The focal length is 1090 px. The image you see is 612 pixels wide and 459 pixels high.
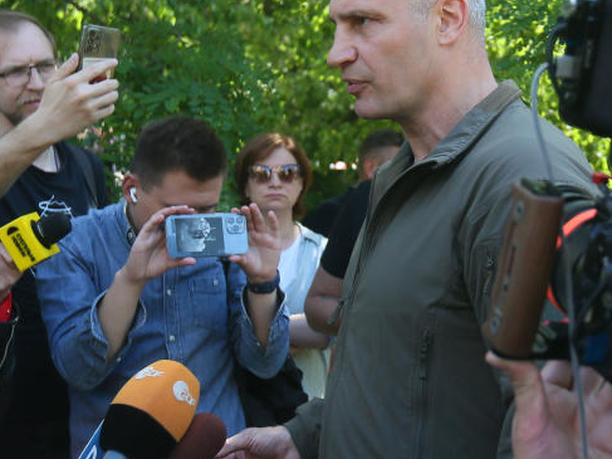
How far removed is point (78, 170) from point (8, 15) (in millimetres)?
648

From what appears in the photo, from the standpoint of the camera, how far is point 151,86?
5.00 m

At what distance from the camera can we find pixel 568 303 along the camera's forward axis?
1.51 m

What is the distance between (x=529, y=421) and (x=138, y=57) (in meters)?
3.82

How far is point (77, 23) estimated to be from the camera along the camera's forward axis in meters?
6.06

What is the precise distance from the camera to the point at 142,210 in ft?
12.1

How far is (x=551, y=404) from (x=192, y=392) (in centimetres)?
76

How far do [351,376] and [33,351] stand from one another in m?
1.64

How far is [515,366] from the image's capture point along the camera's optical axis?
162 cm

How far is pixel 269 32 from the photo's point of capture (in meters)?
6.70

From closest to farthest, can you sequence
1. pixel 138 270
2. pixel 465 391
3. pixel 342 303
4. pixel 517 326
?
pixel 517 326, pixel 465 391, pixel 342 303, pixel 138 270

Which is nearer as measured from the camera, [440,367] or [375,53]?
[440,367]

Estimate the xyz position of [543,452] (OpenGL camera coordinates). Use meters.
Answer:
(0.36, -0.34, -1.64)

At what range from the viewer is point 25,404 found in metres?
3.82

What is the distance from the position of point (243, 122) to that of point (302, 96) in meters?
2.50

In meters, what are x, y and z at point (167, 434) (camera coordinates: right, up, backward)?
(-0.25, -0.38, -2.01)

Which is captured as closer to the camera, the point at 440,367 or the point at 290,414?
the point at 440,367

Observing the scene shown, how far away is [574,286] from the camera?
1511mm

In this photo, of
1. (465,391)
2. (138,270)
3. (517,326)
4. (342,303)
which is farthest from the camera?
(138,270)

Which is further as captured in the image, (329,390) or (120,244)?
(120,244)

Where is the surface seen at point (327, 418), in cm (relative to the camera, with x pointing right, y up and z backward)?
(5, -46, -263)

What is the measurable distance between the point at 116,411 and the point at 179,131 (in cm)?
179

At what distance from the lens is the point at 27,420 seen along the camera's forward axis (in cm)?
385
